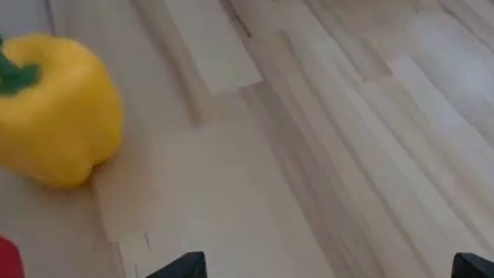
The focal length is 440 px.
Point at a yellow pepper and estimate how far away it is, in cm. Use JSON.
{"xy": [39, 104], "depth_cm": 21.7}
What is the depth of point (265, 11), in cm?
37.8
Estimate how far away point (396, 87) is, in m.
0.332
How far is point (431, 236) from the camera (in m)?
0.261
